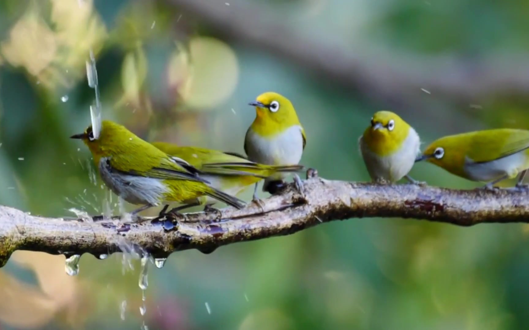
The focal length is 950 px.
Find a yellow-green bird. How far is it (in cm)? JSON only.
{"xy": [146, 171], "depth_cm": 52.9}
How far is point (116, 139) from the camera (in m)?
0.538
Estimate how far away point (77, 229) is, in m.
0.487
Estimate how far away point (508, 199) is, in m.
0.639
